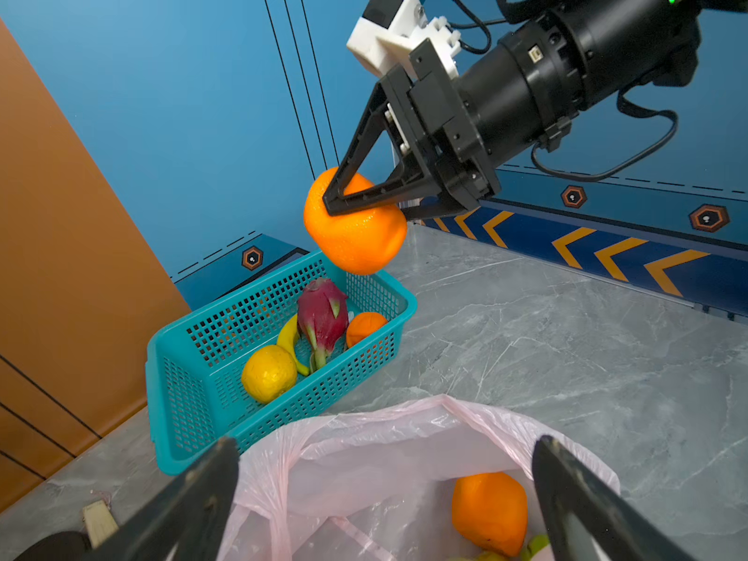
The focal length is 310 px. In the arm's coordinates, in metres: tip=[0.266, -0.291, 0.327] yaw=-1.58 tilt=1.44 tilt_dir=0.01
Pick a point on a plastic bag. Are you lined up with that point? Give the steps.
Plastic bag: at (345, 482)
Where the gripper would land if it went straight down: below the picture
Error right in the picture ≈ -0.065 m
Error up in the picture ≈ 0.091 m
Picture right, in the arm's axes = (cos(yaw), sin(yaw)) = (cos(-1.58), sin(-1.58)) = (-0.009, -1.000)
Picture up, in the arm's axes = (-sin(yaw), cos(yaw)) = (1.000, -0.009)
Move = error right * picture right + error up * picture up = -0.065 * (-0.009, -1.000) + 0.091 * (1.000, -0.009) = (0.092, 0.064) m
New position = tip + move = (0.266, -0.291) + (0.092, 0.064) = (0.358, -0.227) m
Length of the move = sqrt(0.092^2 + 0.064^2) = 0.112 m
Lined up (within 0.02 m)? 0.112 >= 0.02, so no
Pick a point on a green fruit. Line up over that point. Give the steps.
Green fruit: at (538, 542)
Where the gripper would land if it went straight down: below the picture
Error right in the picture ≈ 0.103 m
Error up in the picture ≈ 0.053 m
Picture right, in the arm's axes = (cos(yaw), sin(yaw)) = (cos(-1.58), sin(-1.58)) = (-0.009, -1.000)
Picture up, in the arm's axes = (-sin(yaw), cos(yaw)) = (1.000, -0.009)
Move = error right * picture right + error up * picture up = 0.103 * (-0.009, -1.000) + 0.053 * (1.000, -0.009) = (0.052, -0.103) m
New position = tip + move = (0.266, -0.291) + (0.052, -0.103) = (0.318, -0.394) m
Length of the move = sqrt(0.052^2 + (-0.103)^2) = 0.115 m
Already lined up (within 0.02 m)? 0.115 >= 0.02, so no
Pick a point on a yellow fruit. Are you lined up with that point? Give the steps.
Yellow fruit: at (270, 369)
Where the gripper would land if it went straight down: below the picture
Error right in the picture ≈ -0.193 m
Error up in the picture ≈ 0.251 m
Picture right, in the arm's axes = (cos(yaw), sin(yaw)) = (cos(-1.58), sin(-1.58)) = (-0.009, -1.000)
Picture up, in the arm's axes = (-sin(yaw), cos(yaw)) = (1.000, -0.009)
Move = error right * picture right + error up * picture up = -0.193 * (-0.009, -1.000) + 0.251 * (1.000, -0.009) = (0.253, 0.191) m
New position = tip + move = (0.266, -0.291) + (0.253, 0.191) = (0.519, -0.100) m
Length of the move = sqrt(0.253^2 + 0.191^2) = 0.317 m
Lined up (within 0.02 m)? 0.317 >= 0.02, so no
